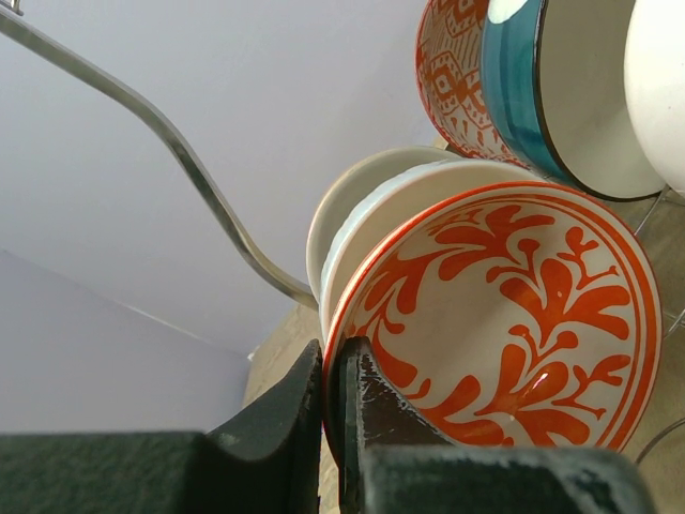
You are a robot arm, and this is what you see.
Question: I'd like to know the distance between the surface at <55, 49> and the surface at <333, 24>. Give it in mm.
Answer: Around 288 mm, point to point.

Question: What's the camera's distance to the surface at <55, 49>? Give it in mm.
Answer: About 308 mm.

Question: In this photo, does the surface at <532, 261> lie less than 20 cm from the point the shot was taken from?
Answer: yes

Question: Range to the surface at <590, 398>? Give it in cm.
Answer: About 15.6 cm from the camera.

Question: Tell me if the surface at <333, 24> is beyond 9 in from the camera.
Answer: yes

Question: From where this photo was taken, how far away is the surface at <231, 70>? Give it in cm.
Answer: Roughly 53.7 cm.

